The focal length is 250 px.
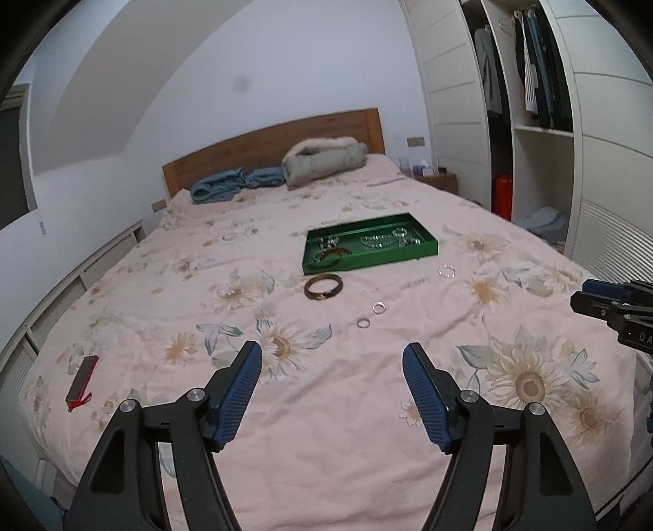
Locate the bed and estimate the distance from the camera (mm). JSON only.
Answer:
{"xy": [172, 262], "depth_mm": 842}

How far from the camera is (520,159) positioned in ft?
3.568

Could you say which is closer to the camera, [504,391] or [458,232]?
[504,391]

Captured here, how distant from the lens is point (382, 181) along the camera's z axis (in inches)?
50.67

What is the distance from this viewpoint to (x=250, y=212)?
122.2 cm

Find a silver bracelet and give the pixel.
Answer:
(446, 271)

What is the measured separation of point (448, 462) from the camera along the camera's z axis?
183 mm

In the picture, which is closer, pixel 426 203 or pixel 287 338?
pixel 287 338

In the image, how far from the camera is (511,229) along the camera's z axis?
1.806 ft

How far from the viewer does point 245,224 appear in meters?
1.020

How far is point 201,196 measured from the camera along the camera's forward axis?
1.500 meters

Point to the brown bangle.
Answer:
[323,287]

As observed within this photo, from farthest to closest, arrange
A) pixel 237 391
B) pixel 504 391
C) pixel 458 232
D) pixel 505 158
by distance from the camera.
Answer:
pixel 505 158, pixel 458 232, pixel 504 391, pixel 237 391

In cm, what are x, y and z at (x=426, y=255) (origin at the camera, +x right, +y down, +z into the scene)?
(20.6, -5.0, 51.8)

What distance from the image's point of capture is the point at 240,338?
39.8 centimetres

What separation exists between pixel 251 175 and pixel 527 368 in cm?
173.7

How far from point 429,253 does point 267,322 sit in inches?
14.23

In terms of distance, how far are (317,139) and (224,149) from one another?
2.575 feet

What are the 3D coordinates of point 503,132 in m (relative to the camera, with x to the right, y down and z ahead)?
(1.119, -0.948, 1.150)

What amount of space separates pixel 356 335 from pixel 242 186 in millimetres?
1524
